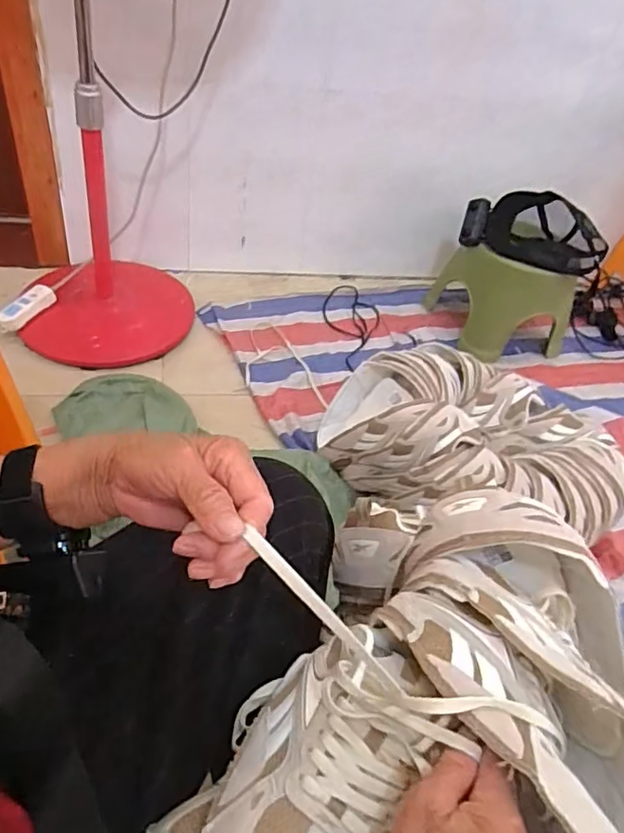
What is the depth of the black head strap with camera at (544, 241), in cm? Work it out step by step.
Edges: (466, 206), (608, 248)
Real size ≈ 33.3 cm
Size in pixels = √((608 - 466)² + (248 - 206)²) = 148 px
Focal length ≈ 570 px
Depth = focal length · real size / size in pixels = 570 · 33.3 / 148 = 128.2 cm
